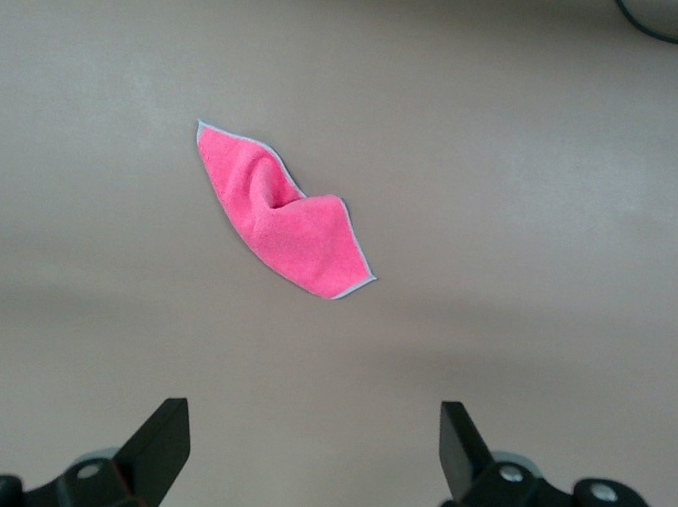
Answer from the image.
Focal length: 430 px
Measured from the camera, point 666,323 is 59.7 cm away.
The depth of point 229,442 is 59.8 cm.
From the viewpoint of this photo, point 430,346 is 58.8 cm away.
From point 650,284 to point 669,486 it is 32.0 cm.
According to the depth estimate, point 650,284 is 58.8 cm from the camera.
